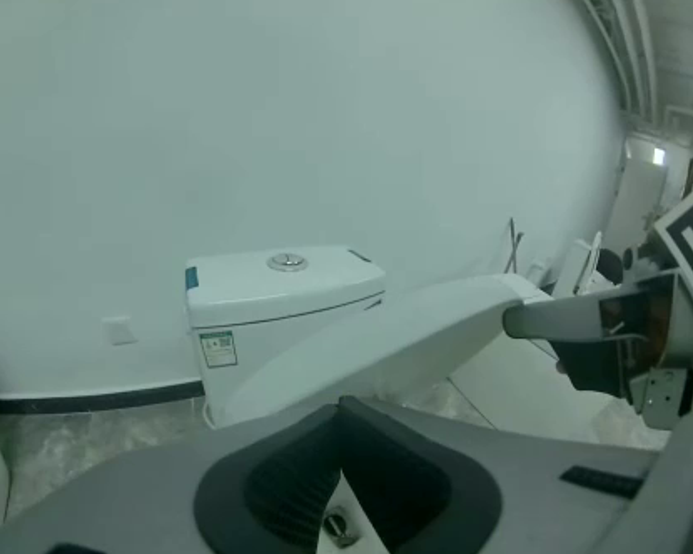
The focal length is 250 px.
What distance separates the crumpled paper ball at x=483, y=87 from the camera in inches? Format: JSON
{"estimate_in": null}
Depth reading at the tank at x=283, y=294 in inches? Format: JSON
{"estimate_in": 12.8}
